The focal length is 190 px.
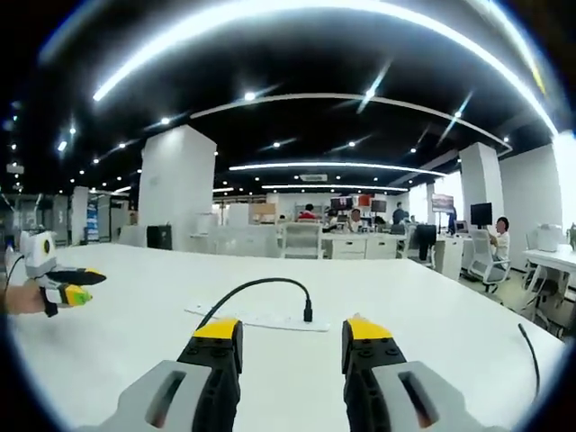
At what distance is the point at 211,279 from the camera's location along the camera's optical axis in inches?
22.55

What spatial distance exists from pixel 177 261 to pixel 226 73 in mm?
2571

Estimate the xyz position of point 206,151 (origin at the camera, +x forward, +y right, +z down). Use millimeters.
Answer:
(3071, -1554, -1416)

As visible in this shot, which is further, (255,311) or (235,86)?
(235,86)

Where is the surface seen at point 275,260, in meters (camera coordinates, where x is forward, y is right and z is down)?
(0.901, -0.071, 0.154)

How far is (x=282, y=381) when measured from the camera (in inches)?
6.95

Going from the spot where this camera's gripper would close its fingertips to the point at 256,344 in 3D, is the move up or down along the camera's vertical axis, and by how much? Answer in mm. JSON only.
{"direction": "down", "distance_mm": 127}

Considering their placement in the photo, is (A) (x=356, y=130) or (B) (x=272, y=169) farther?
(B) (x=272, y=169)

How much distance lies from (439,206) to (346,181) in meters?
2.674

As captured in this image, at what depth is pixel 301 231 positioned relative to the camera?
7.221ft

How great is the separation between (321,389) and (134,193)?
3905 mm

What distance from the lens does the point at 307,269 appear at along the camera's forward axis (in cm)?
73.9

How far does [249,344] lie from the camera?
25.5 cm

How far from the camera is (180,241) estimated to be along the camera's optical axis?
2.531 meters

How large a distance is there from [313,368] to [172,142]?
3.315 m

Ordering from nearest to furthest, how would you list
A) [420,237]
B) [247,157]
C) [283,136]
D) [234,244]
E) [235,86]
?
[234,244] → [420,237] → [235,86] → [283,136] → [247,157]

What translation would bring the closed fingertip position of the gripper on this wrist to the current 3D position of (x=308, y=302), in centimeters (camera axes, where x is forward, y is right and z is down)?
(19.8, 2.0, 7.9)

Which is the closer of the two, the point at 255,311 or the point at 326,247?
the point at 255,311

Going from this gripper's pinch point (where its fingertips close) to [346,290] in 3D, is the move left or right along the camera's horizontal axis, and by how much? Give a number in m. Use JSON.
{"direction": "right", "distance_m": 0.143}

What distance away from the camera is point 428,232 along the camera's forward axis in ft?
5.809

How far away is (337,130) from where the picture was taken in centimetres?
357.8

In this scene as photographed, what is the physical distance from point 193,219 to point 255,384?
10.227 ft

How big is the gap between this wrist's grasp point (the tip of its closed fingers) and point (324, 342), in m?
0.190

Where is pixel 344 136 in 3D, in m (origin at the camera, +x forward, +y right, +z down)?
(3.814, 1.201, -2.070)

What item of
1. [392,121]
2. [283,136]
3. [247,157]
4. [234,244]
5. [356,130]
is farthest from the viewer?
[247,157]

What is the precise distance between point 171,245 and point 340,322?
281.8 cm

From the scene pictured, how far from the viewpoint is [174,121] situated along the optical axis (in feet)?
8.181
